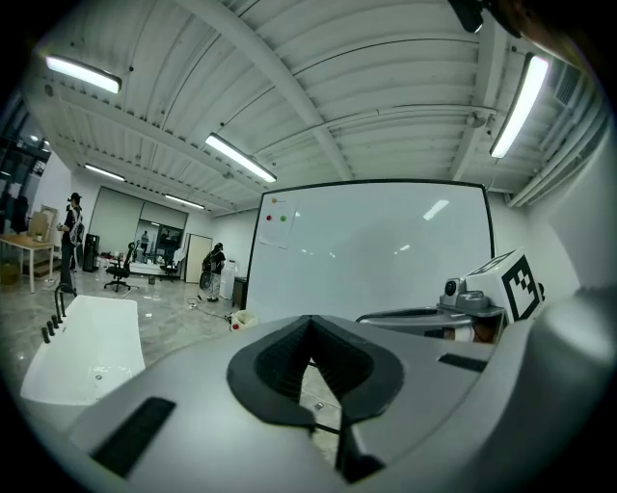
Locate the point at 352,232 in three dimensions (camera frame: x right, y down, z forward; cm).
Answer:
(19.3, -5.9, 62.4)

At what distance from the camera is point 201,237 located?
15.876 ft

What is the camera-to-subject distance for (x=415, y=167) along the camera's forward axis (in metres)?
1.803

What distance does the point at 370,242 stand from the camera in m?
0.583

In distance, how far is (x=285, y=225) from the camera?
0.777 meters

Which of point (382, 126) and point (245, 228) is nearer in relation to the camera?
point (382, 126)

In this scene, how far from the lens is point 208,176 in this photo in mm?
2796

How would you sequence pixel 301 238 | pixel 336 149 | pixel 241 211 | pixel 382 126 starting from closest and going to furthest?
pixel 301 238 → pixel 382 126 → pixel 336 149 → pixel 241 211

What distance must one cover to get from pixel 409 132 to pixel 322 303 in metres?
2.092

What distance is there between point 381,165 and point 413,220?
6.595ft

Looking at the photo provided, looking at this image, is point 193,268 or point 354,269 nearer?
point 354,269

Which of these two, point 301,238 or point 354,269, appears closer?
point 354,269

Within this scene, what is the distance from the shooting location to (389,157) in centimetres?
178.2

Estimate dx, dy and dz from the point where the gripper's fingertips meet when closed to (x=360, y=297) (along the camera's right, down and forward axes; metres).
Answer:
(0.204, 0.158, 0.453)

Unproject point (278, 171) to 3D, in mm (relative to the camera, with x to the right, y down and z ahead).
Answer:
(-579, -1414, 2566)

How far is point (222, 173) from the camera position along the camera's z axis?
2.158m

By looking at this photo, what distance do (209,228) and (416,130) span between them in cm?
641.2

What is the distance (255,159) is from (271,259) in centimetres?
181.4

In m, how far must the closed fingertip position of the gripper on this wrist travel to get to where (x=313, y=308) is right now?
0.575

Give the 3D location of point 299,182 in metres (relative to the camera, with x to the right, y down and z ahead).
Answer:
(-0.192, -1.332, 2.899)

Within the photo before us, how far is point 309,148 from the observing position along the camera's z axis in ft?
6.241

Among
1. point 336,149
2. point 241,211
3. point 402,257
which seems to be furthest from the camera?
point 241,211

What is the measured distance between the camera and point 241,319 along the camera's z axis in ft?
2.427

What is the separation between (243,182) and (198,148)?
42.87 inches

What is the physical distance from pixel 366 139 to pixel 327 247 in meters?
1.798

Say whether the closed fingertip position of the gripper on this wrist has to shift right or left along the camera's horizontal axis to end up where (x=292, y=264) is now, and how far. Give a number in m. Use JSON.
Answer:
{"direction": "left", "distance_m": 0.088}

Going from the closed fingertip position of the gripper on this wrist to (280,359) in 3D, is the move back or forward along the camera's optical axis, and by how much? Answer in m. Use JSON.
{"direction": "back", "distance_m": 0.042}
